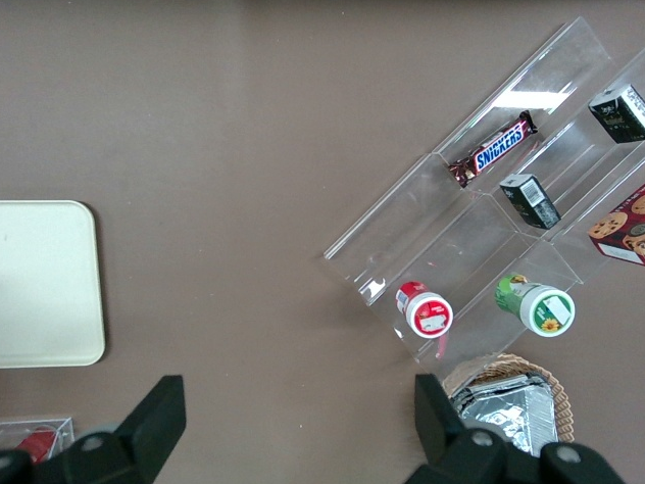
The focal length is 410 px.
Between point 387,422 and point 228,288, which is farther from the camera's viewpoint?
point 387,422

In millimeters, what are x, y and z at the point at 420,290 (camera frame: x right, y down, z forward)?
(115, 56, 469)

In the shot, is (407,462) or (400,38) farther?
(407,462)

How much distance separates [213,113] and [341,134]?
188mm

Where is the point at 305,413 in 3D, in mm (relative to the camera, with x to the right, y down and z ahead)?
(-27, 279, 665)

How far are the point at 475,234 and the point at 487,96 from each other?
0.207 m

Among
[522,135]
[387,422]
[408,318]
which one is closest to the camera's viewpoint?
[408,318]

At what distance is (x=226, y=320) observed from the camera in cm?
63.8

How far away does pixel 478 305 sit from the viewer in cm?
62.2

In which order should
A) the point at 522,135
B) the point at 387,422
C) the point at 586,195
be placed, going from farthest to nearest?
1. the point at 387,422
2. the point at 586,195
3. the point at 522,135

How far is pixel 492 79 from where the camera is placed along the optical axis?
1.959 feet

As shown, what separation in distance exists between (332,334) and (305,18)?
18.54 inches

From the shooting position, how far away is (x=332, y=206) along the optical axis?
0.617 m

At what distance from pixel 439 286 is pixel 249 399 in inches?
13.96

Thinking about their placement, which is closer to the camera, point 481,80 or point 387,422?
point 481,80

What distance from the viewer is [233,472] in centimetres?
67.7

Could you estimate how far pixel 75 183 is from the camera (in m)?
0.600

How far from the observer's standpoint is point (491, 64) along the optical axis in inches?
23.40

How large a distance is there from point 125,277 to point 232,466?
1.161 feet

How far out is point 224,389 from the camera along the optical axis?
2.152 ft

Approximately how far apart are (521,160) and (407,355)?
13.72 inches

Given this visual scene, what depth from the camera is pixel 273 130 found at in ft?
1.959

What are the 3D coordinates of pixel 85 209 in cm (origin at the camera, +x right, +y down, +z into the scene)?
(-34.7, -4.7, 60.1)
